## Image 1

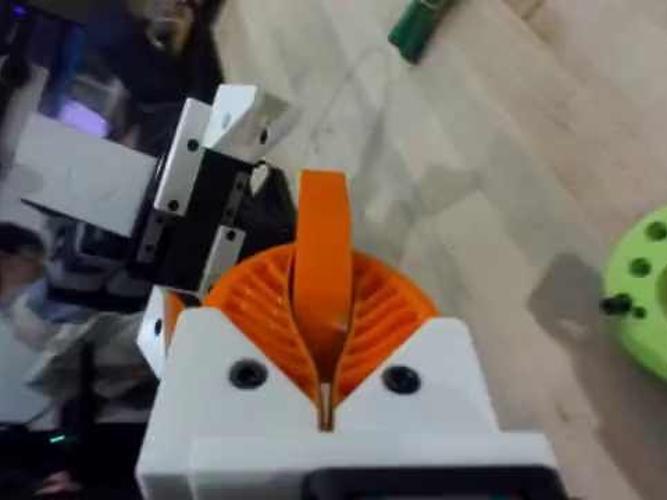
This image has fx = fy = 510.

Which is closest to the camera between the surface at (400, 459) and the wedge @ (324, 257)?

the surface at (400, 459)

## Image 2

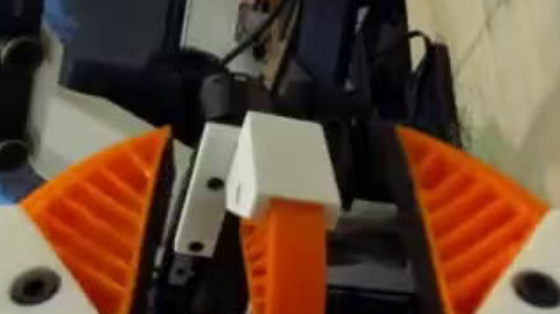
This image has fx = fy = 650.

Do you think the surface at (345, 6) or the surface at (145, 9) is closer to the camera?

the surface at (345, 6)

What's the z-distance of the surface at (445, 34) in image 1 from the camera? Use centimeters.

around 41.3 cm

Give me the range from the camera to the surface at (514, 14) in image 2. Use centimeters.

around 39.8 cm

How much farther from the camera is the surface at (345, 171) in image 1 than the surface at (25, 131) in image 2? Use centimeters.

15.3 cm

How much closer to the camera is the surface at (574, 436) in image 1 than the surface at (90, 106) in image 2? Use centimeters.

4.9 cm

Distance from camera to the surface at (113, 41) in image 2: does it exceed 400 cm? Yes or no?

no

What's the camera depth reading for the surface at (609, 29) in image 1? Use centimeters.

around 30.5 cm

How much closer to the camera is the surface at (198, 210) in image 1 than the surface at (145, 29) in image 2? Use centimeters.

191.4 cm

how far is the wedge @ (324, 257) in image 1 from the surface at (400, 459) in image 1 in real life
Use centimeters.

around 8.0 cm

